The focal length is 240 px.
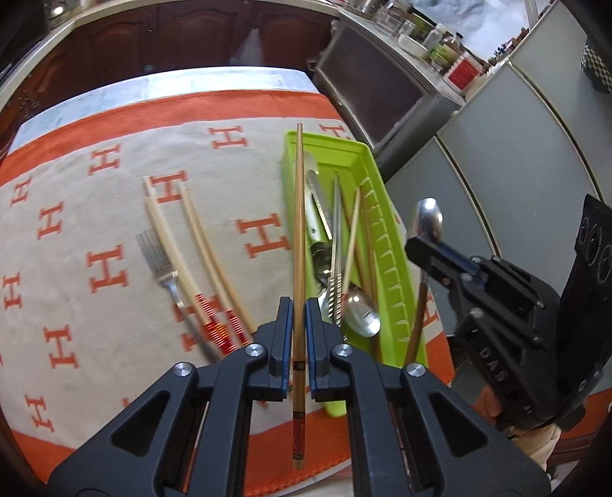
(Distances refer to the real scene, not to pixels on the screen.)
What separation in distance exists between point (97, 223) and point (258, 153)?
0.710ft

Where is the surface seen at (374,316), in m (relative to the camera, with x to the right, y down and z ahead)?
(0.070, 0.069, 0.224)

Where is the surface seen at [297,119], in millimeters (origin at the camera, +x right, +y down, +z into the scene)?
(-12, -203, 332)

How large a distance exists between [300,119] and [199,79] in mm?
207

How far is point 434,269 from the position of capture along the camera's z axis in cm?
12.8

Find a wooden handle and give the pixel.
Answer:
[418, 317]

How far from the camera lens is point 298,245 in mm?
142

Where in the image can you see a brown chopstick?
[299,237]

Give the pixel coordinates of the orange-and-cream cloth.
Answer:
(96, 229)

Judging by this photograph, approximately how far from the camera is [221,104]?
0.959 feet

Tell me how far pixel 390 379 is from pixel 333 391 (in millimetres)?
19

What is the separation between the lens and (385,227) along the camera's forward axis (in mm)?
266

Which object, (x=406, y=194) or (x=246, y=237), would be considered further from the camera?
(x=406, y=194)

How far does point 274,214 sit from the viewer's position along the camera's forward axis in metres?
0.258

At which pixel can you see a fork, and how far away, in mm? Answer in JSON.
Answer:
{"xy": [161, 264], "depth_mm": 194}

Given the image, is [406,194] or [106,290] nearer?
[106,290]

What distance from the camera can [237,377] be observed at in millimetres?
65

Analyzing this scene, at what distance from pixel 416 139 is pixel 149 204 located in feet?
2.400

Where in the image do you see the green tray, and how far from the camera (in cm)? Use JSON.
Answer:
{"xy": [387, 229], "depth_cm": 26.4}

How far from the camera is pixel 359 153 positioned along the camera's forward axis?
0.302 meters

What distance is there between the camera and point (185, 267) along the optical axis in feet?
0.656

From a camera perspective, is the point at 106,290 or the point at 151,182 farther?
the point at 151,182
